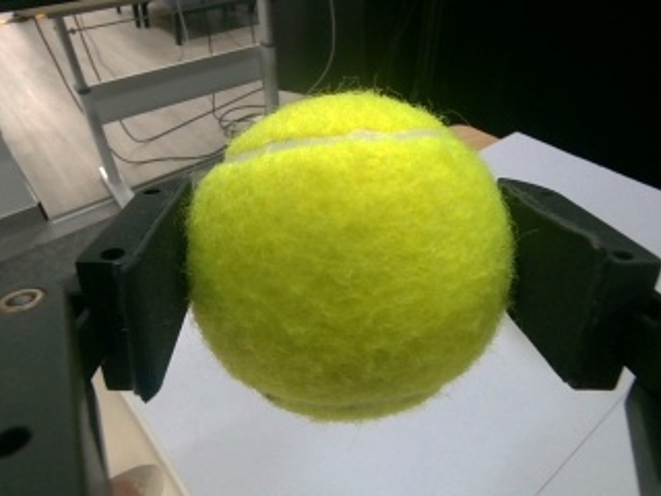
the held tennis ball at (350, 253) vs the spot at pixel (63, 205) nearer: The held tennis ball at (350, 253).
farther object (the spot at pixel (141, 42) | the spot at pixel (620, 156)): The spot at pixel (141, 42).
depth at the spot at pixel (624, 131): 1.16 meters.
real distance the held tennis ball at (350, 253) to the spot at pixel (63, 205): 1.95 meters.
